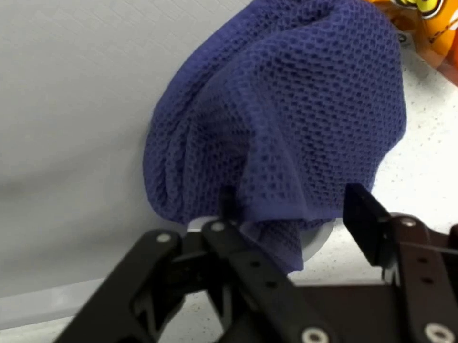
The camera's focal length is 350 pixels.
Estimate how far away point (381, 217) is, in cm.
12.8
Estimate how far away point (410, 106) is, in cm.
26.1
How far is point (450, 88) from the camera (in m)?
0.258
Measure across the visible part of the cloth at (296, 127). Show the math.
Real size ≈ 13.0 cm
Opposite edges: (186, 61), (374, 175)
Apparent size = sqrt((374 - 186)^2 + (175 - 61)^2) = 220 px
